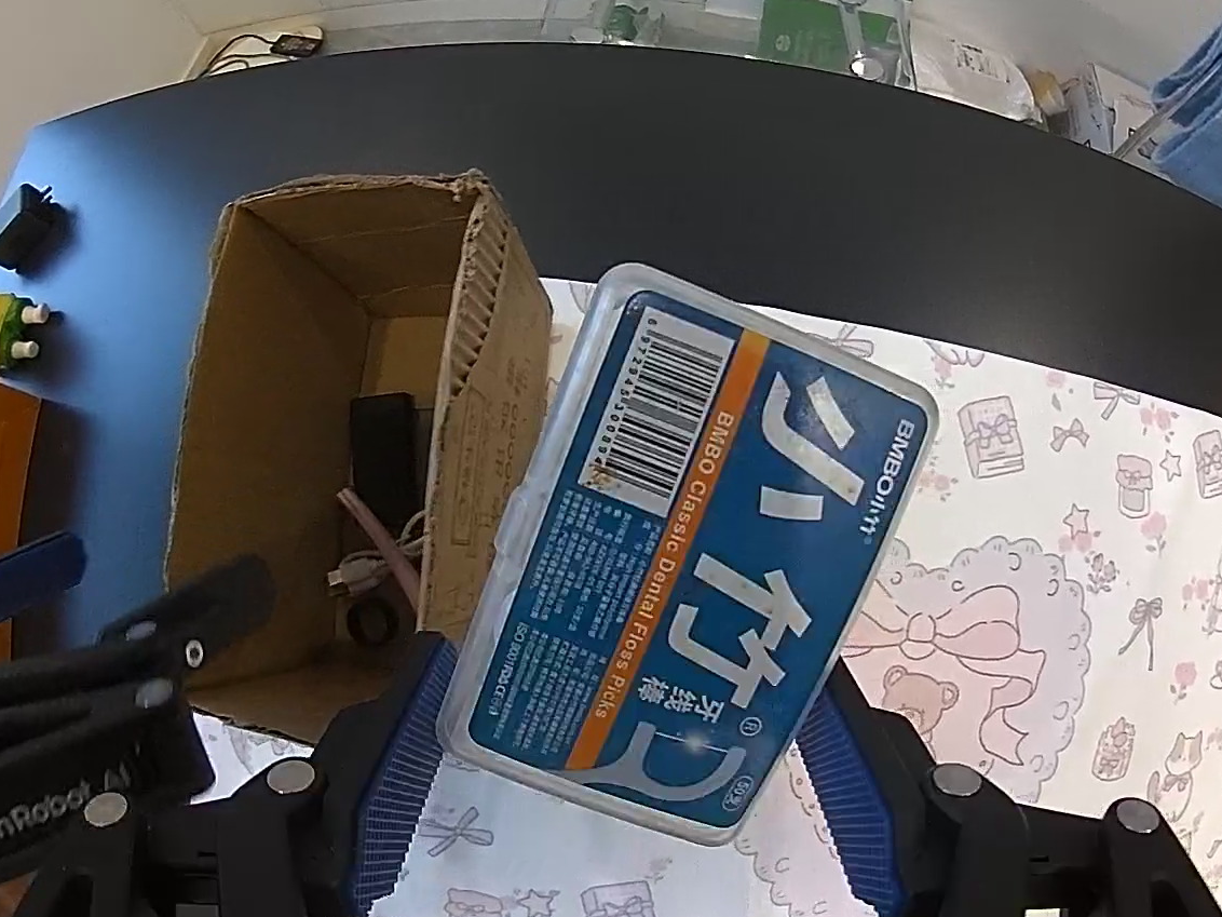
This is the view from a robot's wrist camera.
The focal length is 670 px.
For a two-finger grasp, how wide is the blue label? A rough figure will do. Say it as you would aloud.
=> five centimetres
Estimate the true distance between the box at x=343, y=287 and the blue label at x=733, y=477. A rough figure will do. Say it as you would aloud.
=> twenty-seven centimetres
What's the camera depth reading for the box at x=343, y=287? A rough figure will do. Say it as you would aloud.
=> thirty centimetres
